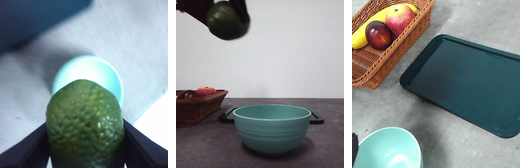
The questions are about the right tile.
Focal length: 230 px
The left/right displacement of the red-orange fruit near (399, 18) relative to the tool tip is 10 centimeters to the left.
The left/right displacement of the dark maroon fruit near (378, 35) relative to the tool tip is 14 centimeters to the left.
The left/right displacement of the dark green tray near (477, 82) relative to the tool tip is 7 centimeters to the right.
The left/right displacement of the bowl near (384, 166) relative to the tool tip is 10 centimeters to the left.
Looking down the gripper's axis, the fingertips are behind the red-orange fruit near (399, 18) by 43 centimeters.
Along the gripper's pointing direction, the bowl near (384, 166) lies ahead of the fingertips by 21 centimeters.
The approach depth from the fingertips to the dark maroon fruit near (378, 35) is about 42 centimeters.
